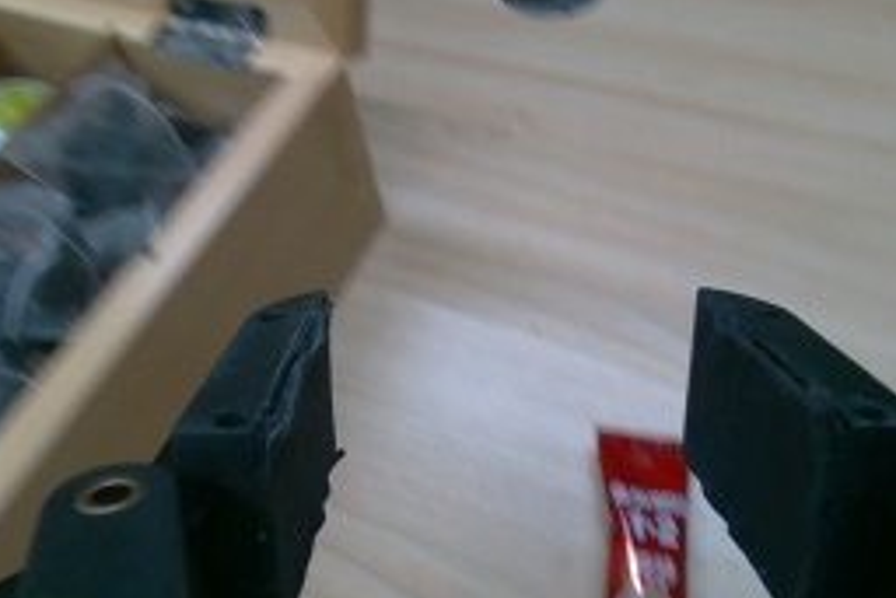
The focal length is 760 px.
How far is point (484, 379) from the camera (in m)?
0.239
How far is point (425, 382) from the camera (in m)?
0.241
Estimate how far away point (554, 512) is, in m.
0.213
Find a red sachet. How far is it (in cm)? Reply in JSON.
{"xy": [645, 477], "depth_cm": 20.6}
